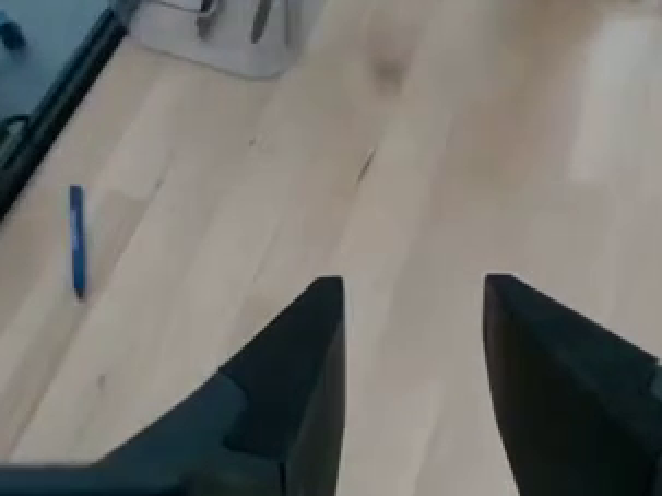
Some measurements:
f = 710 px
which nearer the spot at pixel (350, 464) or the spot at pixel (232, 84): The spot at pixel (350, 464).
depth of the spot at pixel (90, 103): 56.1 centimetres.
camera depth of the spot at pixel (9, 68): 154.6 centimetres.
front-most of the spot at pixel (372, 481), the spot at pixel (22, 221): The spot at pixel (372, 481).
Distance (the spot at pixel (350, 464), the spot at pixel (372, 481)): 1.6 centimetres.
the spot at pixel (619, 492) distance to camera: 6.8 centimetres.
